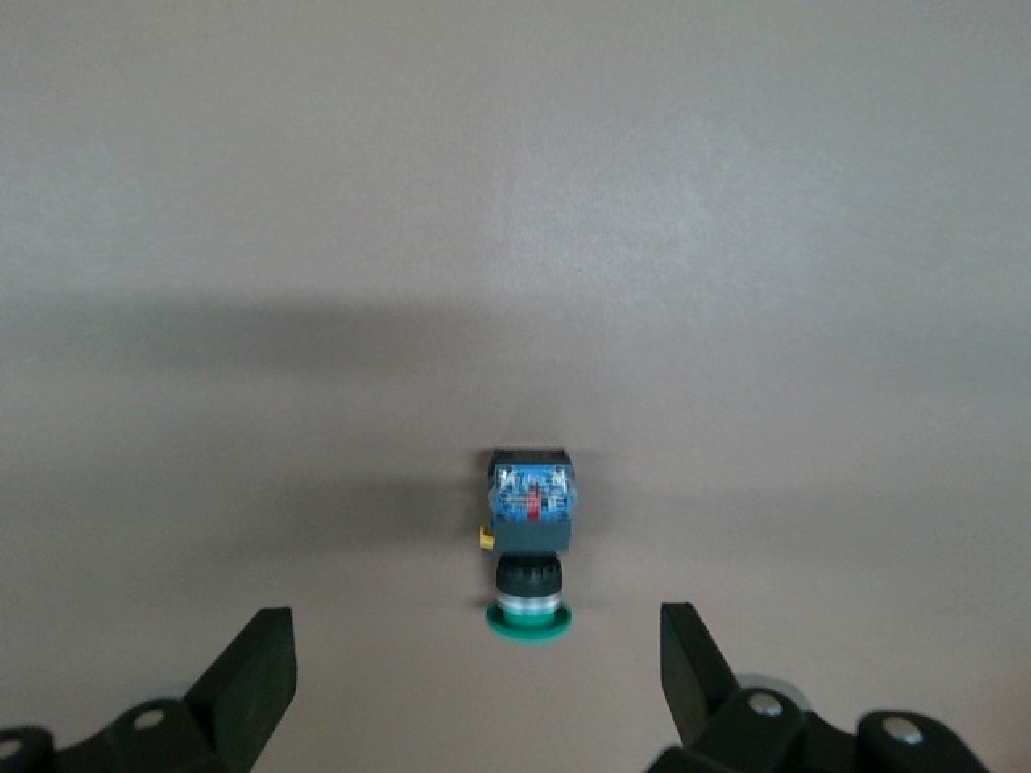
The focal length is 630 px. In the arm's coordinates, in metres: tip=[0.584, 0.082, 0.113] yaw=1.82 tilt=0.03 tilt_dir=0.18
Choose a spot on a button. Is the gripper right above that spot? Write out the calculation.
Button: pixel (530, 548)
Going straight down, the gripper lands at: (490, 510)
Error right in the image ≈ 0.015 m
Error up in the image ≈ -0.016 m
Image right, in the arm's axes = (cos(yaw), sin(yaw)) = (cos(1.82), sin(1.82)) = (-0.247, 0.969)
Image up, in the arm's axes = (-sin(yaw), cos(yaw)) = (-0.969, -0.247)
Move = error right × image right + error up × image up = 0.015 × (-0.247, 0.969) + (-0.016) × (-0.969, -0.247) = (0.012, 0.018) m
Target = tip + move = (0.584, 0.082) + (0.012, 0.018) = (0.596, 0.100) m
Length of the move = √(0.012² + 0.018²) = 0.022 m
Lined up (within 0.02 m)? 0.022 ≥ 0.02, so no
